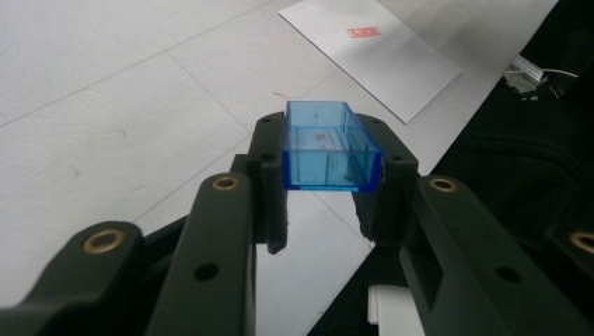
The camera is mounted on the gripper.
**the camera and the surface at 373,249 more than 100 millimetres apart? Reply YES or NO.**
YES.

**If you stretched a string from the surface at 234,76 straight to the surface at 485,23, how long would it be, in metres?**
0.300 metres.

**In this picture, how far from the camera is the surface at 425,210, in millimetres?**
75 millimetres.

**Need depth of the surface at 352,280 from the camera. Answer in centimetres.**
18.3 centimetres.

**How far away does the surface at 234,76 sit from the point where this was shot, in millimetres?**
225 millimetres.

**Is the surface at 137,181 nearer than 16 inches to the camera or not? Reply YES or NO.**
YES.

